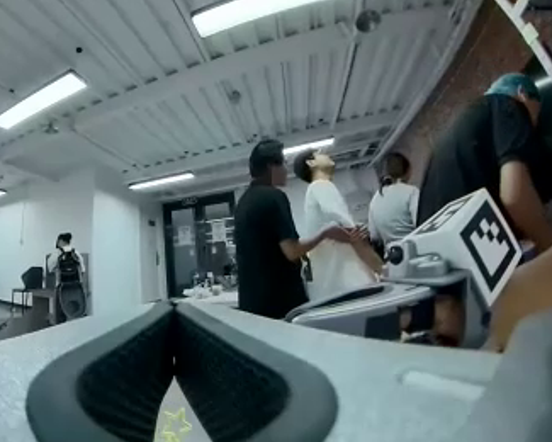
Depth ordering question: the spot at (236,16) in front of the spot at (347,97) relative to the camera? Yes or no? -> Yes.
need distance the spot at (347,97) to the spot at (138,242) -> 4.33 m.
how far is the spot at (406,221) from the spot at (371,85) in real life -> 2.41 m.
how far between the spot at (9,288) and the spot at (236,16) -> 5.66 m.
How far does the camera sit from the spot at (371,85)? -> 3.45 m.
Give the depth of the spot at (9,288) relative to the camera. -> 3.05 m.
Which is nearest the camera out of the spot at (406,221) and the spot at (138,242)? -> The spot at (406,221).
